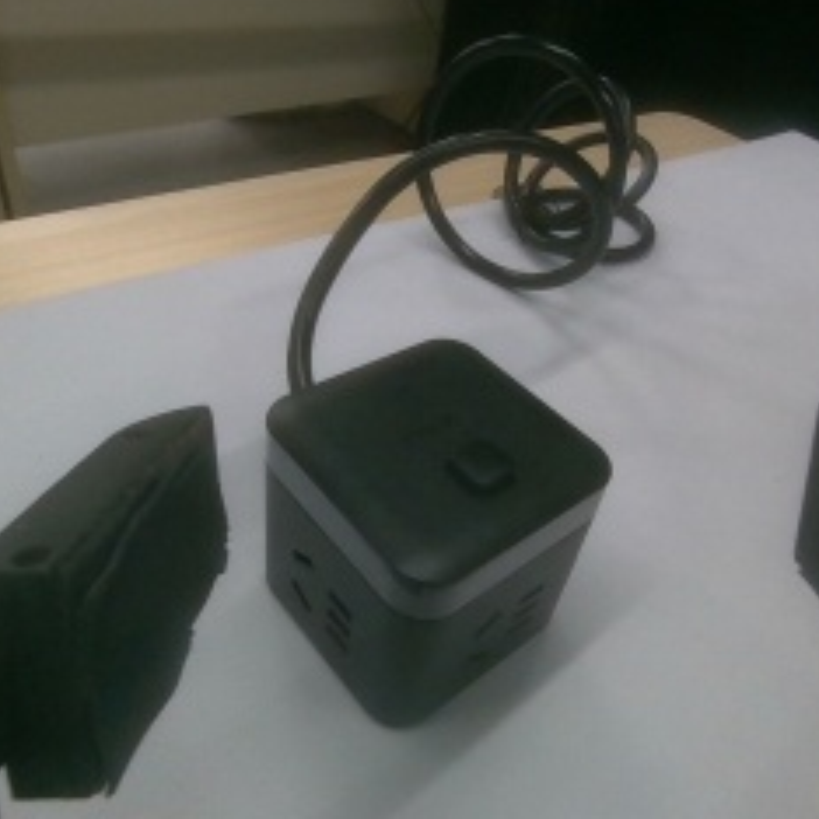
Guess how far the black cube power strip at (x=435, y=477) is from the lens. Use centimetres. Format: JSON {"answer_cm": 15.5}
Before the grasp: does the black cube power strip at (x=435, y=477) fit within a 13 cm grip aperture? Format: JSON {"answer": true}
